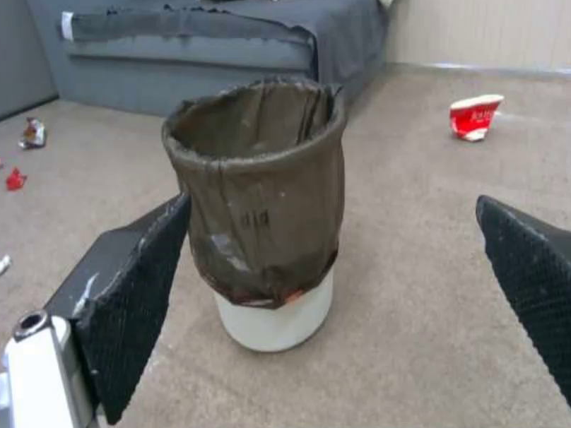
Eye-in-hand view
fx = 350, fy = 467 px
Relative to the camera, the spot at <242, 8> sits at a depth of 1090 mm.
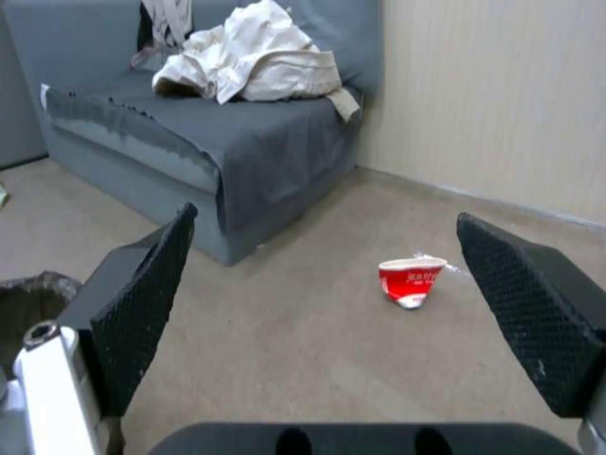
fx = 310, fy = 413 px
Relative to the camera, the spot at <30, 112> sits at a depth of 1523 mm.
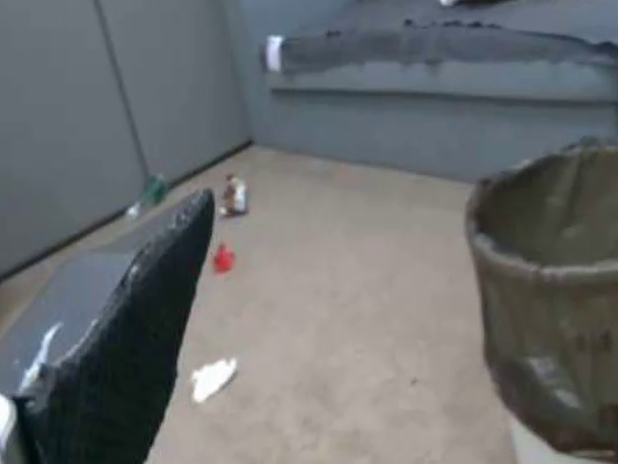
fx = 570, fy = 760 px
Relative to the camera, the spot at <249, 80> sits at a depth of 2015 mm.
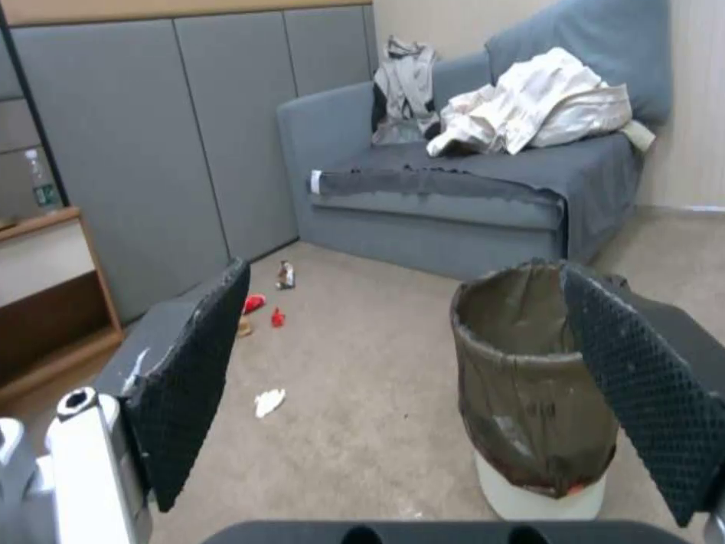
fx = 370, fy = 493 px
Relative to the camera, the spot at <42, 36> sits at a depth of 1386 mm.
